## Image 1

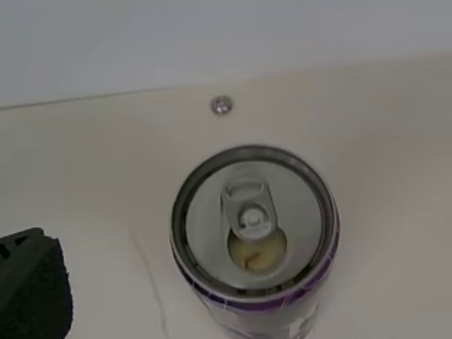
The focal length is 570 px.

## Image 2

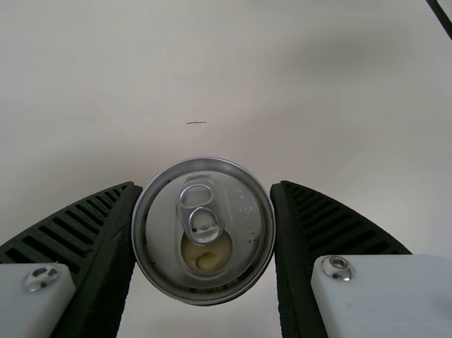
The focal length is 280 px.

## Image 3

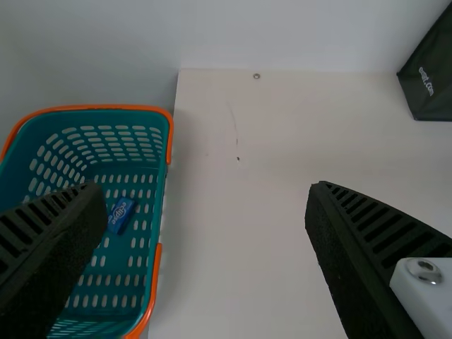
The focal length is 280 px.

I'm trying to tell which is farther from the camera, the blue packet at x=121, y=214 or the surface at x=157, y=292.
blue packet at x=121, y=214
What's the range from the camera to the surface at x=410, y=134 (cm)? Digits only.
52.8
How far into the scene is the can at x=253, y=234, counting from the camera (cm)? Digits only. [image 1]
18.1
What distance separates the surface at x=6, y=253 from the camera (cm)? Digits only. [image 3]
7.4
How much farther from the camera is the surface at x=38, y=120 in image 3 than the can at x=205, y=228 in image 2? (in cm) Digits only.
37.6
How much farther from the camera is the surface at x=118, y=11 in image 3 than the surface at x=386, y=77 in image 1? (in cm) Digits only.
11.5
